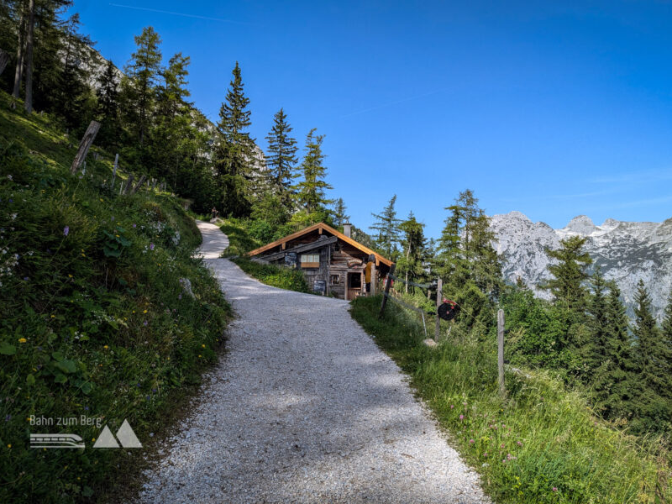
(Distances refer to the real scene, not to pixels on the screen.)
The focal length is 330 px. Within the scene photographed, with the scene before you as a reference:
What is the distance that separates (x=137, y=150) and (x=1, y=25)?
42.0ft

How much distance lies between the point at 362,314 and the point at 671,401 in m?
37.8

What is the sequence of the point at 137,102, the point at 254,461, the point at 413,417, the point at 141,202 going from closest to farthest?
the point at 254,461
the point at 413,417
the point at 141,202
the point at 137,102

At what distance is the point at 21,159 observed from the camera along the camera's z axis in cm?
520

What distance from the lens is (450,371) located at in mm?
6009

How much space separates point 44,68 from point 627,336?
62498 mm

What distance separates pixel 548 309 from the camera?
35506 millimetres

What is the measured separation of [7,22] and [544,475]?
42.6 meters

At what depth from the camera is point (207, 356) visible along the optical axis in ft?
20.0

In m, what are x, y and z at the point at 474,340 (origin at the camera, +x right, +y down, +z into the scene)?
(3.30, 2.11, 7.68)

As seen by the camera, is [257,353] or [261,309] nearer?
[257,353]

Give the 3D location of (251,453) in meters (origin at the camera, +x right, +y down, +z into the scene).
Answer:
(-0.95, 2.30, 3.82)

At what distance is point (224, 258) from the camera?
23141 mm

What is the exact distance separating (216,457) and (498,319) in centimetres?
464

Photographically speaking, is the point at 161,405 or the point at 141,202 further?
the point at 141,202

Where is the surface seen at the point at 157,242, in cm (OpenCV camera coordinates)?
(-445, -25, 851)

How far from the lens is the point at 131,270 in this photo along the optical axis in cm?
540

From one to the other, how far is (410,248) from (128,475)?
1538 inches

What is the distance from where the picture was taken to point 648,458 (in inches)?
170

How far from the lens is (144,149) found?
3803 centimetres

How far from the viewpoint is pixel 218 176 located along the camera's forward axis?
152 ft

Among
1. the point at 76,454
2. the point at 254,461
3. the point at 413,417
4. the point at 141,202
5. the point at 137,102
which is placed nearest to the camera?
the point at 76,454
